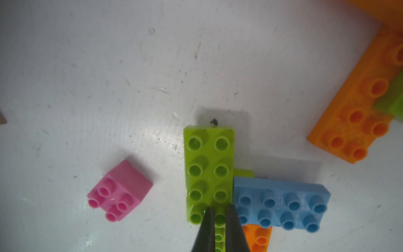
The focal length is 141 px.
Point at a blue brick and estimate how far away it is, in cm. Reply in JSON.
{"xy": [281, 203], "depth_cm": 9.3}
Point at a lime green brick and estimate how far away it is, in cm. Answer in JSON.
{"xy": [208, 170], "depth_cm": 8.5}
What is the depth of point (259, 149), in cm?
10.3
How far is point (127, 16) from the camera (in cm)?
8.2
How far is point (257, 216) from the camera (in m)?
0.095
